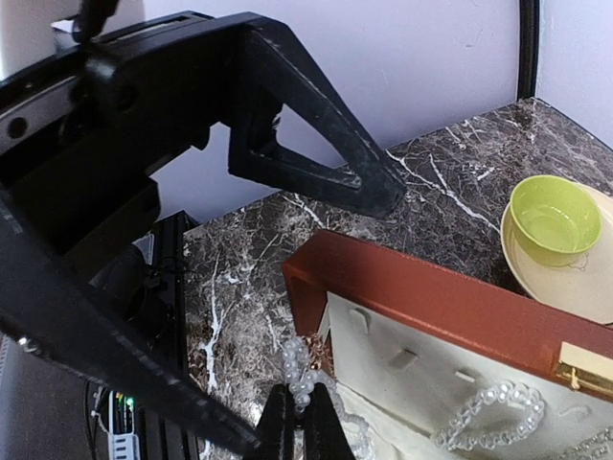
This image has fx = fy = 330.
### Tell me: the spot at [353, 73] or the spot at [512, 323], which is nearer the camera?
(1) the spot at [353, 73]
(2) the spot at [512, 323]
(2)

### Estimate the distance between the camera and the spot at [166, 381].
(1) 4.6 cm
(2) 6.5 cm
(1)

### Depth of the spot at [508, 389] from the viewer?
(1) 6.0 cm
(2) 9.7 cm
(2)

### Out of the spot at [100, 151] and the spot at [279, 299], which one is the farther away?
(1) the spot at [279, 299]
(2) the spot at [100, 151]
(1)

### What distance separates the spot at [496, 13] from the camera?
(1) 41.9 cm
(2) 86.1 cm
(1)

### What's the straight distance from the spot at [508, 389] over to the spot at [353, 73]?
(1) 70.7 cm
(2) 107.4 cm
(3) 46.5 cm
(3)

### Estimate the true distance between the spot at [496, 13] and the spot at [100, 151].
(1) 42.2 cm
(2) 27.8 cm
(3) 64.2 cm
(3)

